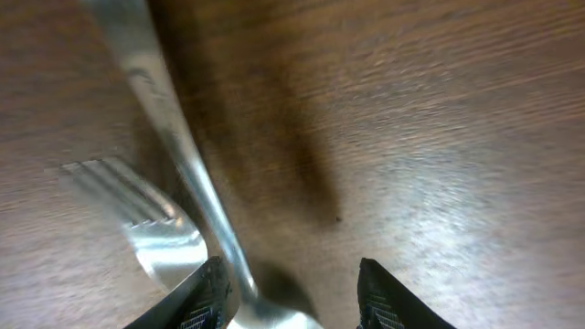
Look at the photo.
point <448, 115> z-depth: 90 millimetres
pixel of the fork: <151, 232>
